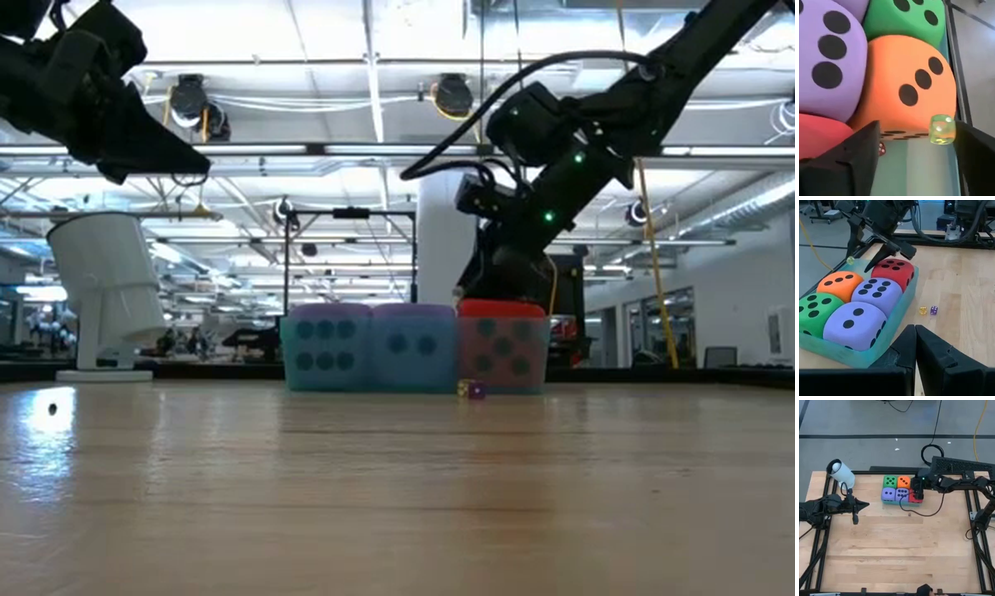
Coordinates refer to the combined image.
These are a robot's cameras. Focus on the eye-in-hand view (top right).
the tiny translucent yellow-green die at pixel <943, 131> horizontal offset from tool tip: 1.3 centimetres to the right
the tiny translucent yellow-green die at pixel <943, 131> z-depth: 9.6 centimetres
